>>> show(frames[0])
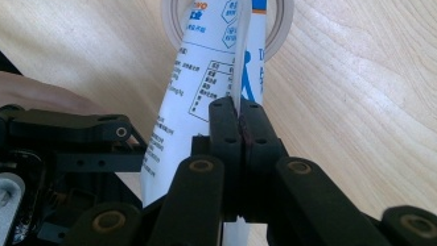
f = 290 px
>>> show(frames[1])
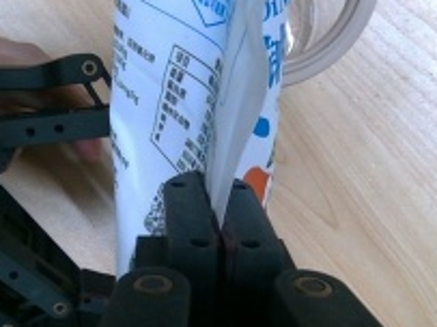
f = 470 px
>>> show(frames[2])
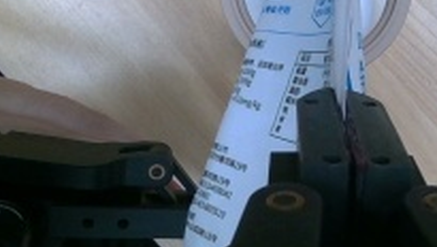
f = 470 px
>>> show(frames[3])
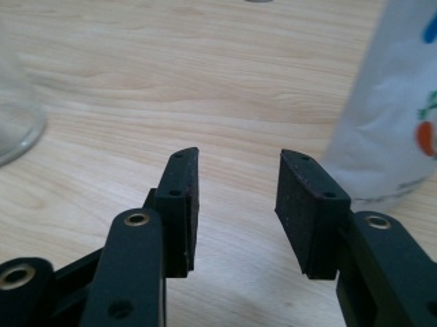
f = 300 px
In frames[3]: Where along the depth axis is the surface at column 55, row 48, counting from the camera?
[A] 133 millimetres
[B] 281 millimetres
B

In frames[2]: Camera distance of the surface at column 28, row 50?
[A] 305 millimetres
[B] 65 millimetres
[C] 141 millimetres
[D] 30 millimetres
A

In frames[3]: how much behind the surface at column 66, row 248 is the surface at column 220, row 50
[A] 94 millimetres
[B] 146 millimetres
B

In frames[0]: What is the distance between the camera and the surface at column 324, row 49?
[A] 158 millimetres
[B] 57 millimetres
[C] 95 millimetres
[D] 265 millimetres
D

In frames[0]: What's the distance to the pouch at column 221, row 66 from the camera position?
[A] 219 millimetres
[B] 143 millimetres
B

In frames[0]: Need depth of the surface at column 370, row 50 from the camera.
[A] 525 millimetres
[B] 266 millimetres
B

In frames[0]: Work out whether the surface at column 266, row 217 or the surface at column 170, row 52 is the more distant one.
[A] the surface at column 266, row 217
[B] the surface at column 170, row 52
B

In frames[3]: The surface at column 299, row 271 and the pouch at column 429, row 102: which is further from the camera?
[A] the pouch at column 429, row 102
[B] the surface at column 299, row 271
B

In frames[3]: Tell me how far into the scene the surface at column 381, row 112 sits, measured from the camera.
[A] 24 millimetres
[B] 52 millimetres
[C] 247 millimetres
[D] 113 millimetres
D

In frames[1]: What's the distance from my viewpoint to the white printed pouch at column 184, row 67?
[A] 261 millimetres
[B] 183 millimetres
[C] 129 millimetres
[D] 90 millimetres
C

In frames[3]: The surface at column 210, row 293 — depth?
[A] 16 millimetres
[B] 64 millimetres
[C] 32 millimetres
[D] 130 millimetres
D

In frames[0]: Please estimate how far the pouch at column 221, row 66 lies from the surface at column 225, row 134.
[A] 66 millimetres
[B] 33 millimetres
A

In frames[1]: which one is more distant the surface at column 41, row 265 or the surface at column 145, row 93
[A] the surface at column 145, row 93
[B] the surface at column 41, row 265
B

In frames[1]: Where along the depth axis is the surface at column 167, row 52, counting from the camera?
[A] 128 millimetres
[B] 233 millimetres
A

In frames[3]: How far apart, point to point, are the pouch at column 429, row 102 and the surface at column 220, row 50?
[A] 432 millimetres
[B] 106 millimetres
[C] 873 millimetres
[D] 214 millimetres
D

